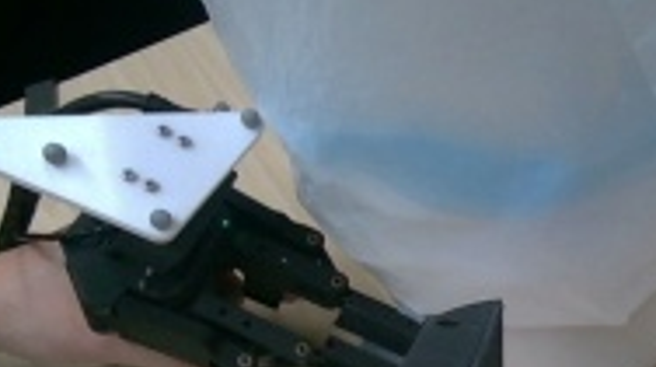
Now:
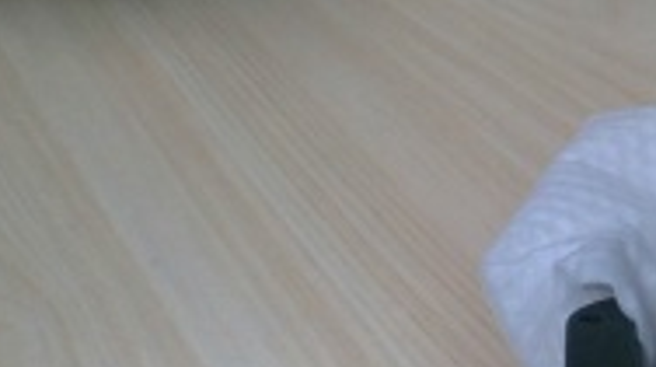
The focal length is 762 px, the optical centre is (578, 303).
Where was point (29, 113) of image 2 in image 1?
out of view
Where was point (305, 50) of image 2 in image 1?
out of view
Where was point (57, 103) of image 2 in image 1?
out of view
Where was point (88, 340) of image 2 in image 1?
out of view
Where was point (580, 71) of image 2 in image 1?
out of view
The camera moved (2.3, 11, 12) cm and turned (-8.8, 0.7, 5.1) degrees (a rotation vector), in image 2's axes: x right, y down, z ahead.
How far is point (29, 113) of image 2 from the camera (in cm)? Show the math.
Same point in image 1: out of view, so can't triangulate
Estimated depth ≈ 21.0 cm
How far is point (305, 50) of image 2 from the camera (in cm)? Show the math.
Same point in image 1: out of view, so can't triangulate
Estimated depth ≈ 20.6 cm
